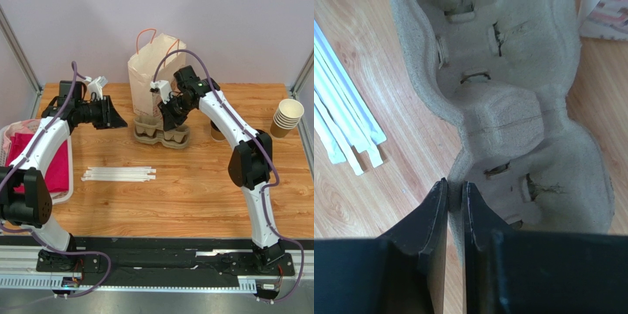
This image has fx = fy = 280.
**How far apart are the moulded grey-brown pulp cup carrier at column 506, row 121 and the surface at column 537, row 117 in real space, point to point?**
2.0 centimeters

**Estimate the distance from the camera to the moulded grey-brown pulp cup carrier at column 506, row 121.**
15.8 centimeters

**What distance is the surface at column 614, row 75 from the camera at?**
23.6 centimeters

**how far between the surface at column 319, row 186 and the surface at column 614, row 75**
31.8 centimeters

